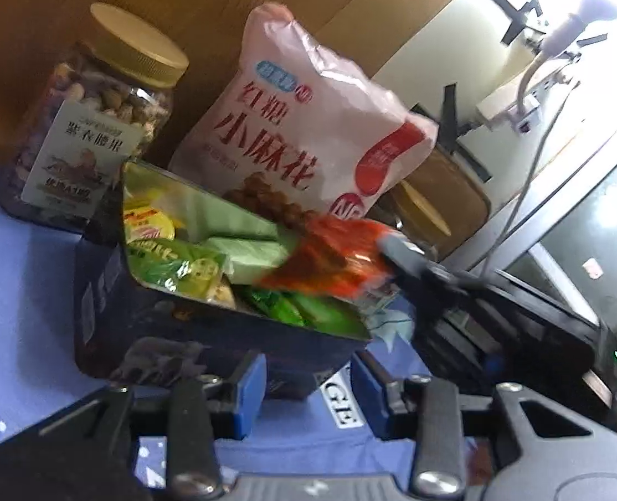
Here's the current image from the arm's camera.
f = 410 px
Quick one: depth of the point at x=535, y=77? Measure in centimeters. 41.7 cm
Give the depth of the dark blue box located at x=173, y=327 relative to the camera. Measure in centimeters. 20.9 cm
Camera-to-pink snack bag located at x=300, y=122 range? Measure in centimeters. 33.0 cm
